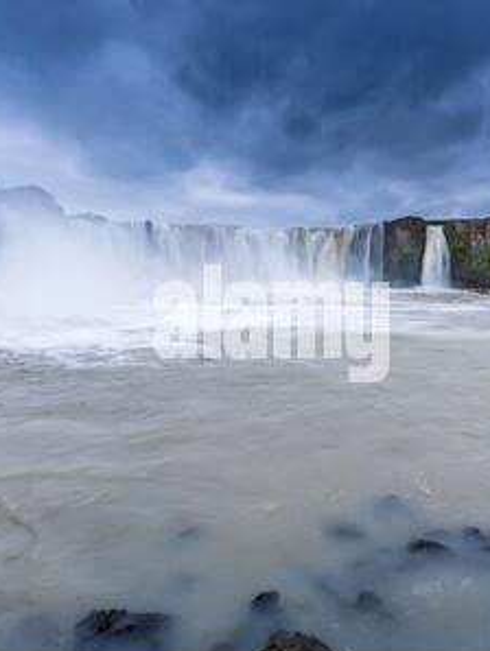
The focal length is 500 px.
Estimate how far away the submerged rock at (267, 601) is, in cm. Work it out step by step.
Edge pixels: (250, 601), (280, 601)
Physical span ~ 12.2 cm
Span in the image = 280 - 250 = 30 px
Depth = focal length * physical span / span in the image = 500 * 12.2 / 30 = 203.3 cm
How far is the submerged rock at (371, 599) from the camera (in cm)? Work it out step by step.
Edge pixels: (354, 602), (383, 602)
Physical span ~ 12.2 cm
Span in the image = 383 - 354 = 29 px
Depth = focal length * physical span / span in the image = 500 * 12.2 / 29 = 210.3 cm
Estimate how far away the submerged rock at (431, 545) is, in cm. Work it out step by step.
Edge pixels: (407, 547), (450, 548)
Physical span ~ 21.2 cm
Span in the image = sqrt((450 - 407)**2 + (548 - 547)**2) = 43 px
Depth = focal length * physical span / span in the image = 500 * 21.2 / 43 = 246.5 cm
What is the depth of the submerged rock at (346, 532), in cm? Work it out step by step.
Edge pixels: (326, 529), (366, 534)
Physical span ~ 21.2 cm
Span in the image = sqrt((366 - 326)**2 + (534 - 529)**2) = 40 px
Depth = focal length * physical span / span in the image = 500 * 21.2 / 40 = 265.0 cm
